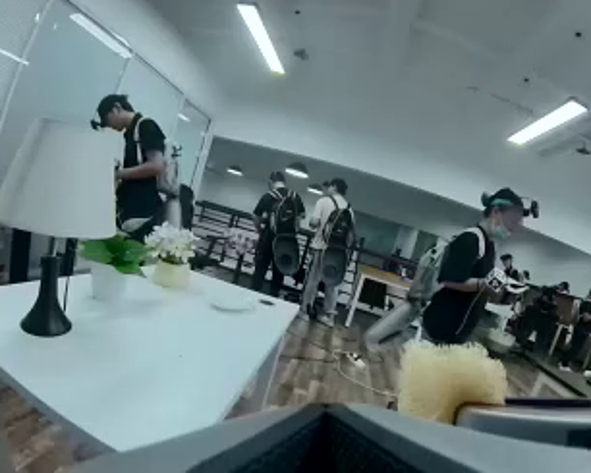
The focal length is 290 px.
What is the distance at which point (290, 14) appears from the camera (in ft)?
10.384

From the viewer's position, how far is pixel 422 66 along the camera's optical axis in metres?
3.326

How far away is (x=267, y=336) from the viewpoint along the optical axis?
0.715 m

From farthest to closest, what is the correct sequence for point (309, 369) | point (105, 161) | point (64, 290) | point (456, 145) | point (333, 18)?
point (456, 145)
point (333, 18)
point (309, 369)
point (64, 290)
point (105, 161)

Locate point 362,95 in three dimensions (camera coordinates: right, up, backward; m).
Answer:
(0.925, 2.038, -3.935)

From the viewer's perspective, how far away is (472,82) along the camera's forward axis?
320.4 cm

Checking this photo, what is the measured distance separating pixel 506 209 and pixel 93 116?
334.8 centimetres

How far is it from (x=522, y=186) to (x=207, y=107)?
15.855 feet

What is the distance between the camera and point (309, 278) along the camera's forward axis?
128.78 inches

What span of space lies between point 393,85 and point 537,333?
4.345 meters

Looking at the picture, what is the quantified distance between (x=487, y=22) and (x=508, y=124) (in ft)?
5.889

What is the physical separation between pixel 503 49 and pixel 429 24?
34.30 inches

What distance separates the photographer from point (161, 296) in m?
0.776

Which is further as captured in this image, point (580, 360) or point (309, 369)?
point (580, 360)

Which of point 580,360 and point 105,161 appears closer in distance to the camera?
point 105,161

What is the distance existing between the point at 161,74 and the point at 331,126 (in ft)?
7.608

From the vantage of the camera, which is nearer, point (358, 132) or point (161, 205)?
point (161, 205)

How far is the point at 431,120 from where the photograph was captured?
3.781 metres

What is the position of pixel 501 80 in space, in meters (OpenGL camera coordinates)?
(2.521, 2.028, -2.958)

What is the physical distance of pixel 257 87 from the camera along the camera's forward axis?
424.4cm

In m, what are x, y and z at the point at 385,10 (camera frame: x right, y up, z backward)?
(0.926, 2.494, -2.700)

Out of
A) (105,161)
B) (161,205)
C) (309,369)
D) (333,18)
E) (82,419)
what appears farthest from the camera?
(333,18)

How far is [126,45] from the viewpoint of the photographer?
2.406m
